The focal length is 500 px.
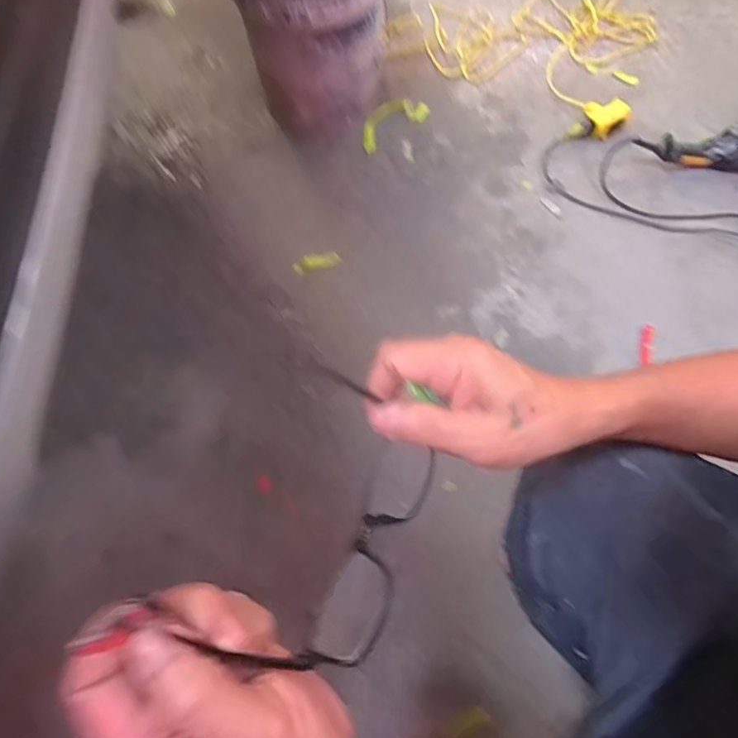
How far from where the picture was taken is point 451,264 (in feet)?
2.977

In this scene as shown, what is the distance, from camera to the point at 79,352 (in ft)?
2.783

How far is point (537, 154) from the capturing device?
0.989m

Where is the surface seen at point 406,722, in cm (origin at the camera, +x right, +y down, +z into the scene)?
(4.5, 42.8, 64.1)

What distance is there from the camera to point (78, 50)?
0.424 m

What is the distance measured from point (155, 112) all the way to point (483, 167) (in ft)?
2.364

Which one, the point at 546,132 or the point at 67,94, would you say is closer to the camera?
the point at 67,94

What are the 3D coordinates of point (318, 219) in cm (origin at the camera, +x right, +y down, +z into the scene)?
(-9.8, -29.3, 95.4)

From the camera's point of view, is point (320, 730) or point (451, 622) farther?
point (451, 622)

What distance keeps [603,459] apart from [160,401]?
0.698 metres

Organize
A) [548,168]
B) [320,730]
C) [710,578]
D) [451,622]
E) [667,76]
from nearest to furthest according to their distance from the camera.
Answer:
1. [320,730]
2. [710,578]
3. [451,622]
4. [548,168]
5. [667,76]

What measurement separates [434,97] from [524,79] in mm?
202

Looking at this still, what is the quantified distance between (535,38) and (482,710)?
51.97 inches

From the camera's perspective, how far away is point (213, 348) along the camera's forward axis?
35.70 inches

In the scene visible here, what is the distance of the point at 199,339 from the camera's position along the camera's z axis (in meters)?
0.904

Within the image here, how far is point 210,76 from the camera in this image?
3.655ft

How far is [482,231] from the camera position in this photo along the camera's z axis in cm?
93.5

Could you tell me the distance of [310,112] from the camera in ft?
3.205

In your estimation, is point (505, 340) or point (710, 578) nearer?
point (710, 578)

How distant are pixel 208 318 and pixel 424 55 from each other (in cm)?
78.0

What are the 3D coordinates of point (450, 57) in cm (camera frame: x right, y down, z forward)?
(18.8, -72.1, 110.9)

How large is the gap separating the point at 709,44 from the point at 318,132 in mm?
951

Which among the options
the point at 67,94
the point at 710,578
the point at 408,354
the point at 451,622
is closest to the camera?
the point at 408,354
